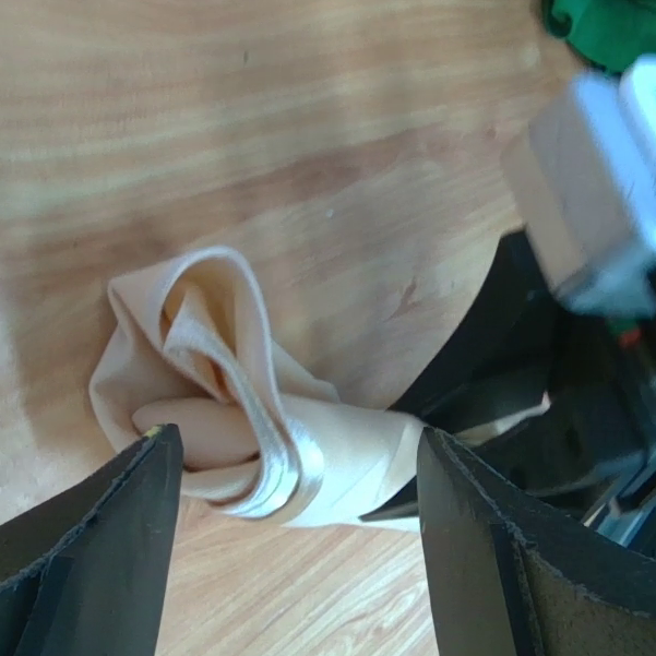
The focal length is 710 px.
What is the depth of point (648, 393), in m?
0.170
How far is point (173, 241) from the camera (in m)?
0.225
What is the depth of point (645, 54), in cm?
43.0
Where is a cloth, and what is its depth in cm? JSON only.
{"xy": [299, 458], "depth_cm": 18.9}
